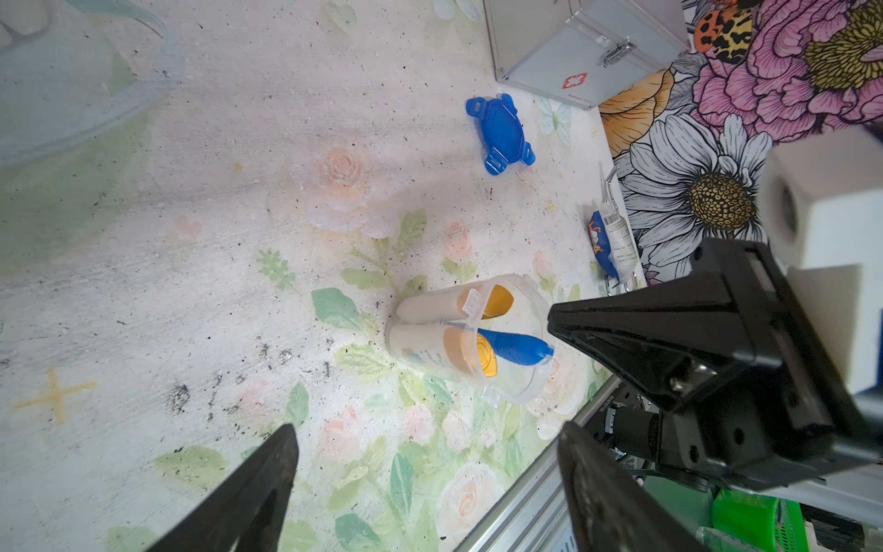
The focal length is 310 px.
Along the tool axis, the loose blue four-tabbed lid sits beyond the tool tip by 16 inches.
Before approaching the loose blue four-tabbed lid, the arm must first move 4 inches to the right and 2 inches up.
